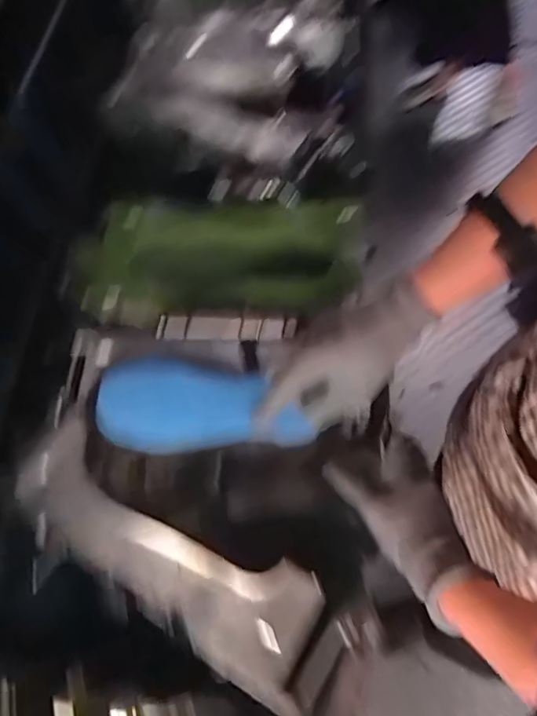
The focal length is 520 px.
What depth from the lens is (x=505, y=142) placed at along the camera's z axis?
2.15m

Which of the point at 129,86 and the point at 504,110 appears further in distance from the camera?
the point at 504,110

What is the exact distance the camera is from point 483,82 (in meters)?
2.00

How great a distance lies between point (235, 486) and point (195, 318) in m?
0.22

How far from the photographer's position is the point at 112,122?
87.1cm

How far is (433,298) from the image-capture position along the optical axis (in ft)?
1.47

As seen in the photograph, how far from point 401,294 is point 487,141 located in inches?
78.41

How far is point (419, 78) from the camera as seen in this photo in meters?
2.04

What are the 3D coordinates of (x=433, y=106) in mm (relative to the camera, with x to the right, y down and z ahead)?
(648, -987, 2023)

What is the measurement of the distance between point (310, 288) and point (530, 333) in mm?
268

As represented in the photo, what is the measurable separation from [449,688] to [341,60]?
135.2 cm

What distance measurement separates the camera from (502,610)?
354 millimetres

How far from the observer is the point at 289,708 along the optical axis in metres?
0.44

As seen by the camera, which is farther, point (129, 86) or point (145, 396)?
point (129, 86)

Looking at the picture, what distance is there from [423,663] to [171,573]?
3.299 ft

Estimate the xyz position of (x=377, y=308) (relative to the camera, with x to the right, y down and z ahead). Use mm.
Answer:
(98, -44, 464)

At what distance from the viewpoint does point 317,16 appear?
950 millimetres

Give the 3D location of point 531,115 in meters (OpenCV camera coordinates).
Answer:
(1.096, -1.008, 2.146)

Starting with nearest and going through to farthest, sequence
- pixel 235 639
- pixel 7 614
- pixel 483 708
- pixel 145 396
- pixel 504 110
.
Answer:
pixel 235 639, pixel 145 396, pixel 7 614, pixel 483 708, pixel 504 110

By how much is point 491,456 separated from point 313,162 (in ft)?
1.72

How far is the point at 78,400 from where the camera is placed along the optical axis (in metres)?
0.58

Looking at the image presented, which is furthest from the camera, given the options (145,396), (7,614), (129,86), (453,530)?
(129,86)

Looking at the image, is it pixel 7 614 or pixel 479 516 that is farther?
pixel 7 614
